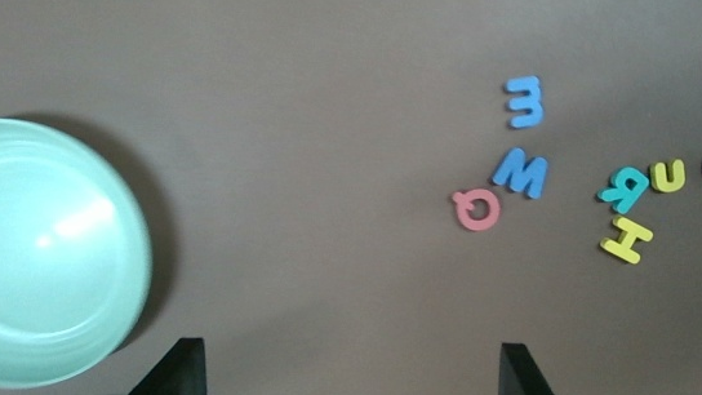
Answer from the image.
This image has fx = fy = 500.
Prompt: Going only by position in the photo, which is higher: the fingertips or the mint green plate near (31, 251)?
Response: the mint green plate near (31, 251)

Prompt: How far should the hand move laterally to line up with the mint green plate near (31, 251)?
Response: left 25.9 centimeters

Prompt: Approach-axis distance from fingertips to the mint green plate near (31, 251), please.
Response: around 21.2 centimeters

